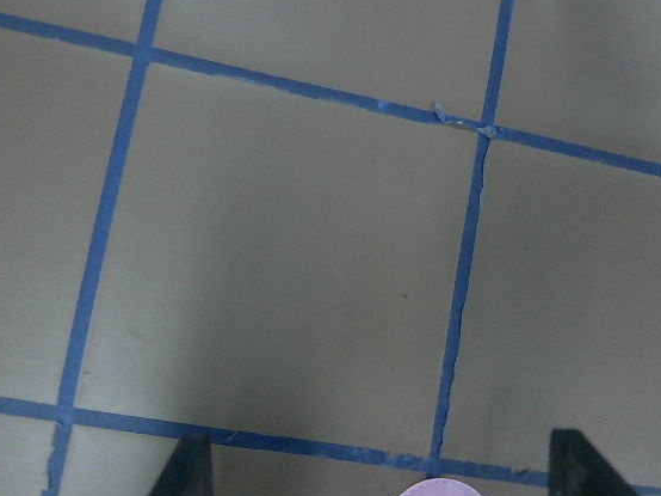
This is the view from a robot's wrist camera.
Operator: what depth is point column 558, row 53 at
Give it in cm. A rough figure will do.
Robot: 42 centimeters from the camera.
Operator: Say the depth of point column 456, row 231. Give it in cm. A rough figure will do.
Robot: Close to 39 centimeters.
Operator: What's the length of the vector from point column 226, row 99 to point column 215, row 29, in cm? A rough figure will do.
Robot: Straight line: 5 centimeters.
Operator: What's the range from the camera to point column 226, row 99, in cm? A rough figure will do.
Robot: Close to 38 centimeters.
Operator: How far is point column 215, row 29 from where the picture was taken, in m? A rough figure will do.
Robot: It's about 0.38 meters away.
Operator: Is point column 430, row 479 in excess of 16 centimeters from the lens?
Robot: yes
